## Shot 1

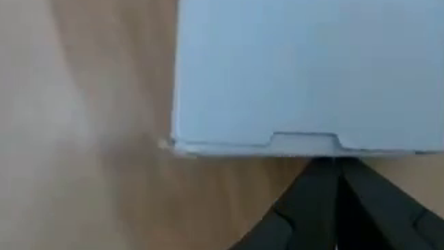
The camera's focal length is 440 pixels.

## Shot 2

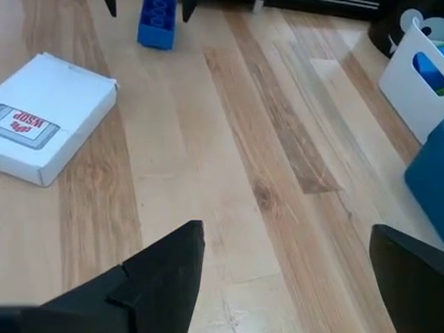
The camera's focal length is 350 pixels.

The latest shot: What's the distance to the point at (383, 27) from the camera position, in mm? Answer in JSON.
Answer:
{"value_mm": 469}
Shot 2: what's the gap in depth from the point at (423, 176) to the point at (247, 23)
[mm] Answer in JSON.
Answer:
{"value_mm": 127}
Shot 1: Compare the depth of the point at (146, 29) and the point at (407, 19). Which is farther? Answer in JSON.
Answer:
{"value": "point at (146, 29)"}
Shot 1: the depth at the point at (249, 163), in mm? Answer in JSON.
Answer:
{"value_mm": 115}
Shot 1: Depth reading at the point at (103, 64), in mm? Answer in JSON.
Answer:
{"value_mm": 117}
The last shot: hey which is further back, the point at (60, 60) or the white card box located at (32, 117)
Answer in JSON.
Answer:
{"value": "point at (60, 60)"}
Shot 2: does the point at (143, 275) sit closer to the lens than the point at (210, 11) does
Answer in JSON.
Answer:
{"value": true}
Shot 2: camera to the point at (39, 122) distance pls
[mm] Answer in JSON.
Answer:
{"value_mm": 242}
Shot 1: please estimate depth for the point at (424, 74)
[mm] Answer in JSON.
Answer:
{"value_mm": 90}
